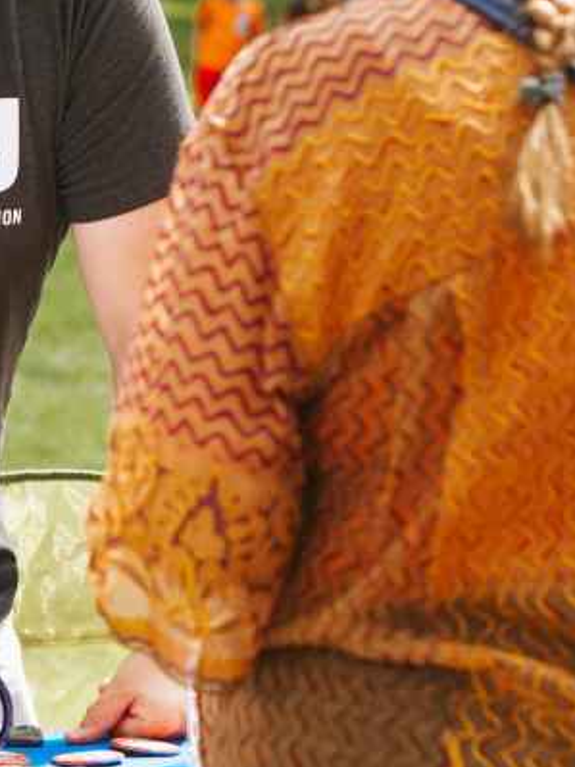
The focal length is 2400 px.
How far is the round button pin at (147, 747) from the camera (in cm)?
293.9
